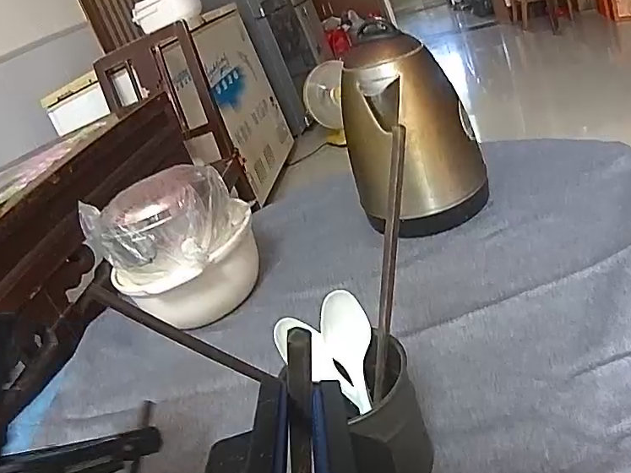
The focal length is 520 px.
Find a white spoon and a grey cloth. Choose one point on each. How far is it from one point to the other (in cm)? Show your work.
White spoon: at (344, 318), depth ≈ 30.8 cm
Grey cloth: at (625, 368), depth ≈ 31.3 cm
Gap across the image ≈ 21.3 cm
Depth gap = 31.3 − 30.8 = 0.5 cm
Distance = √(gap across the image² + depth gap²) = √(21.3² + 0.5²) = 21.3 cm
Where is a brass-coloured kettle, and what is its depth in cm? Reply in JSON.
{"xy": [391, 74], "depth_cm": 49.1}
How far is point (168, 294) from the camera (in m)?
0.53
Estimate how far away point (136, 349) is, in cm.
57.9
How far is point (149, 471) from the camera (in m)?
0.41
